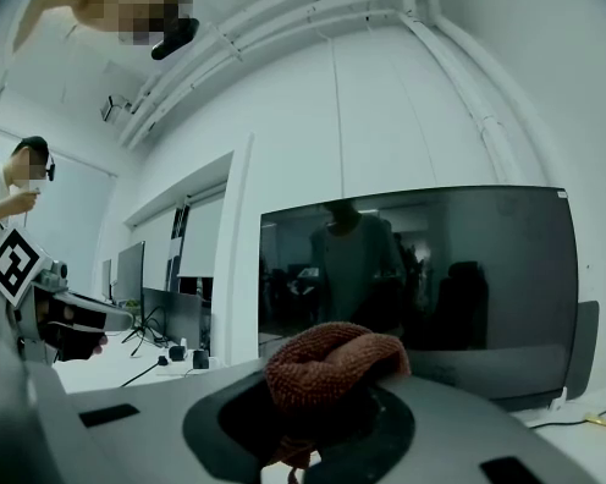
The distance from the camera to the dark screen seen at (434, 279) is 23.5 centimeters.
The cloth seen at (330, 369) has a depth from the camera of 6.7 centimeters.
The distance from the camera to the spot at pixel (444, 116) comes out to 52.7 centimeters.
Between the spot at pixel (213, 142) and the spot at pixel (166, 182), the one more in the foreground is the spot at pixel (213, 142).
